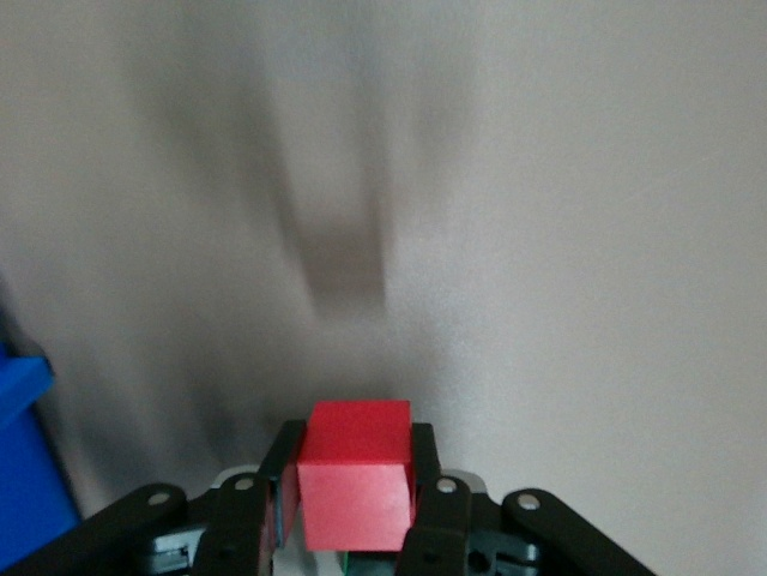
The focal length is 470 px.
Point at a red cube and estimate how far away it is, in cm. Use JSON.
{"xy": [354, 475], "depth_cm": 13.6}
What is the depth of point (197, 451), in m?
0.261
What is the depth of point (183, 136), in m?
0.196
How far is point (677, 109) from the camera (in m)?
0.192
